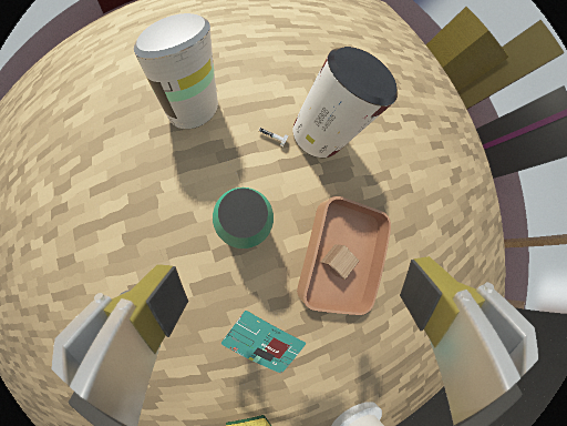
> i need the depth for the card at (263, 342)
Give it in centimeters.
19.8 centimeters
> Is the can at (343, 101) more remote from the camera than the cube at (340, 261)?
no
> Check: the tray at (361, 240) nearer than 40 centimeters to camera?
yes
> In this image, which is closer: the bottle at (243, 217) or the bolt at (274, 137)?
the bottle
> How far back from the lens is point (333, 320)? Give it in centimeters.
21.8 centimeters
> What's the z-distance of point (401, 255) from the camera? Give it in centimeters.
24.7 centimeters
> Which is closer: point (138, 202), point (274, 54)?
point (138, 202)
